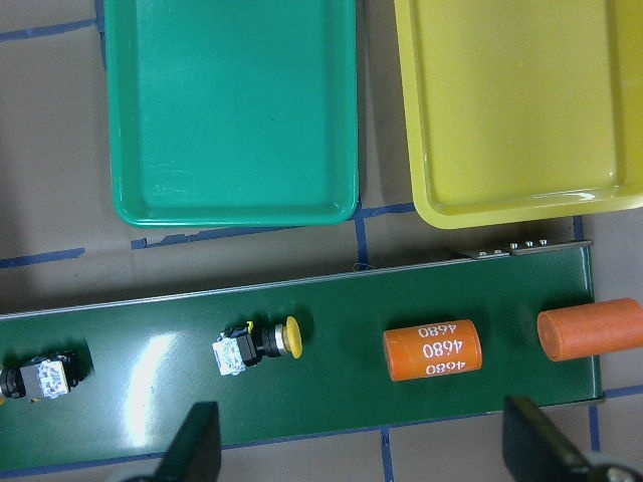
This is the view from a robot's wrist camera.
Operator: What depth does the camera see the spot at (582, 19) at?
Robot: 48.9 cm
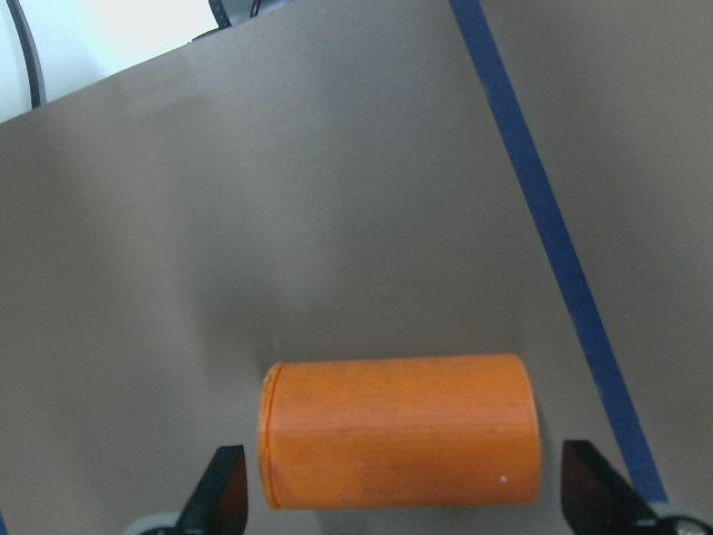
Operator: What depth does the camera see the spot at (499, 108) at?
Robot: 19.0 cm
